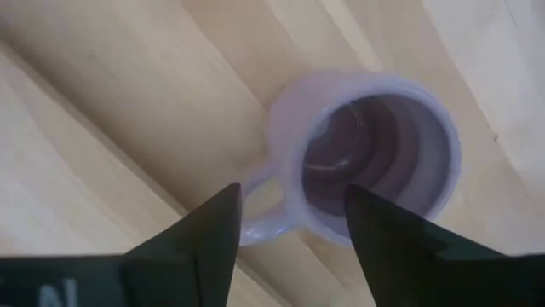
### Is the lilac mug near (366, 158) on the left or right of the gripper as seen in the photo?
right

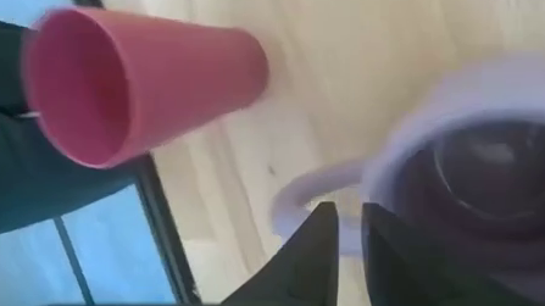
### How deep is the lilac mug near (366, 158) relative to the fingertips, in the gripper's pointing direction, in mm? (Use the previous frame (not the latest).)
approximately 83 millimeters

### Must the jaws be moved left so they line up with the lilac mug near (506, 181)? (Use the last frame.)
no

